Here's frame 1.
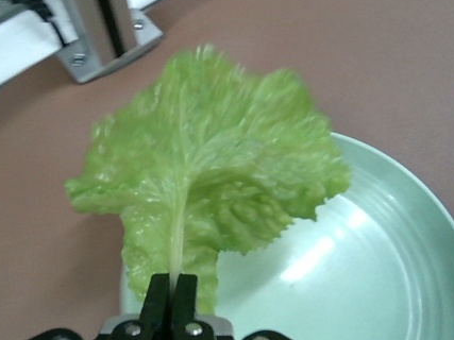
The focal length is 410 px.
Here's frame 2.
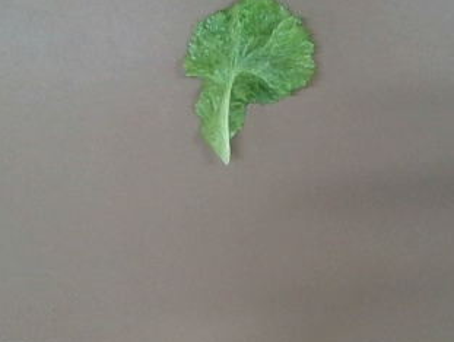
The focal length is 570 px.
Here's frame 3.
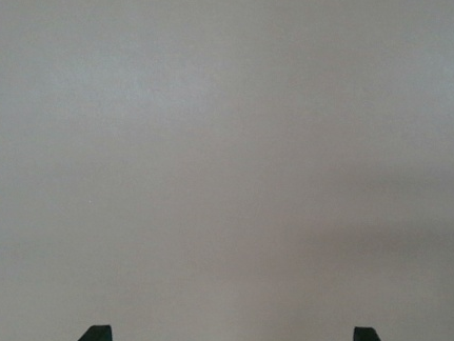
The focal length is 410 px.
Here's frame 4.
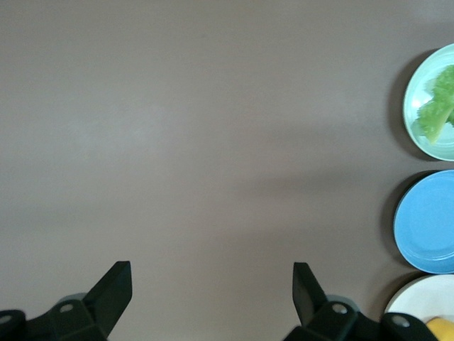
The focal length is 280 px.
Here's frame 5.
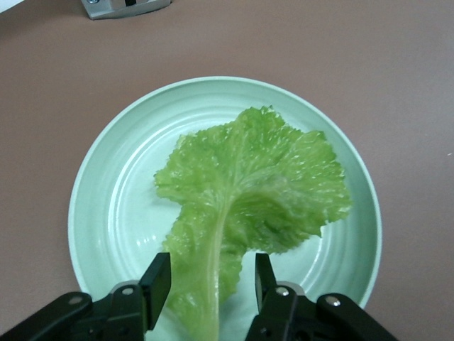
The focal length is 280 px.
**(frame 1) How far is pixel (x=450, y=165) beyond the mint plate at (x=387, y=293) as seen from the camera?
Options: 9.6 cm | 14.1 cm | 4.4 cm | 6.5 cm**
4.4 cm

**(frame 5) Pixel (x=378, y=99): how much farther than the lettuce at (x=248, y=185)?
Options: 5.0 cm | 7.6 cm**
7.6 cm

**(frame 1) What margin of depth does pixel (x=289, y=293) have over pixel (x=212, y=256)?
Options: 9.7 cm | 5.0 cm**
5.0 cm

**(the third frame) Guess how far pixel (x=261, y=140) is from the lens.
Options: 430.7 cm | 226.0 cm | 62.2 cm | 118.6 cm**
62.2 cm

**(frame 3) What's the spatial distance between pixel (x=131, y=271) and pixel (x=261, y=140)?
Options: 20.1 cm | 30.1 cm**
30.1 cm

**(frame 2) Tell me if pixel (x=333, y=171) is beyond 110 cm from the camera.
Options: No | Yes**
No

